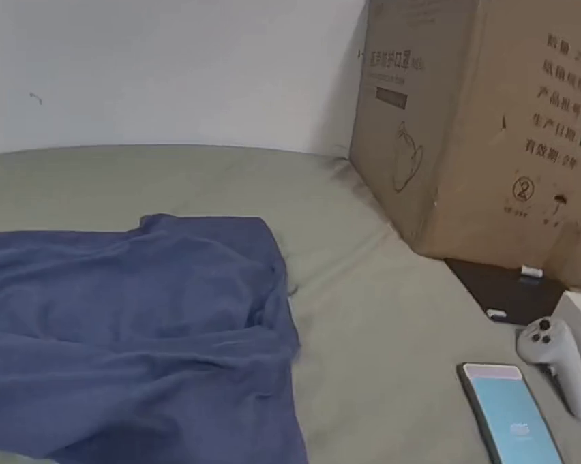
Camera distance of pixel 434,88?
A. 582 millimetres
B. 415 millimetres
A. 582 millimetres
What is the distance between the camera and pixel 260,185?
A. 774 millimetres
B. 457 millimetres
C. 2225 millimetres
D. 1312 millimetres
A. 774 millimetres
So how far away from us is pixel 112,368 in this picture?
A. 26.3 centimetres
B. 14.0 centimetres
A. 26.3 centimetres
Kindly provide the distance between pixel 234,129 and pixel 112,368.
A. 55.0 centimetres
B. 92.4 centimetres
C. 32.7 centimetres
B. 92.4 centimetres
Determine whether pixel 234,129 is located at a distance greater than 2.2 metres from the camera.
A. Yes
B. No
B. No
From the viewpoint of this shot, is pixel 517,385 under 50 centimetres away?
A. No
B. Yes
B. Yes
